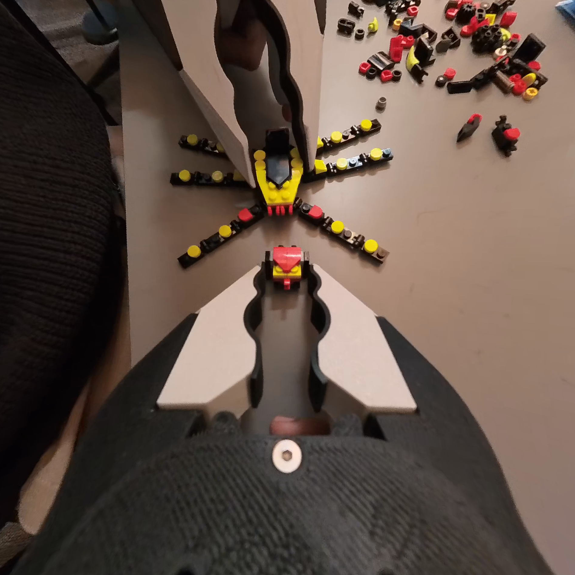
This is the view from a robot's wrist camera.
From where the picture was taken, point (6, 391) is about 13 cm away.
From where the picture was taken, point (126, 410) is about 6 cm away.
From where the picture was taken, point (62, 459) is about 16 cm away.
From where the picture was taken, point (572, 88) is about 18 cm away.
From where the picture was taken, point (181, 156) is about 19 cm away.
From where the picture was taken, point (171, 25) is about 11 cm away.
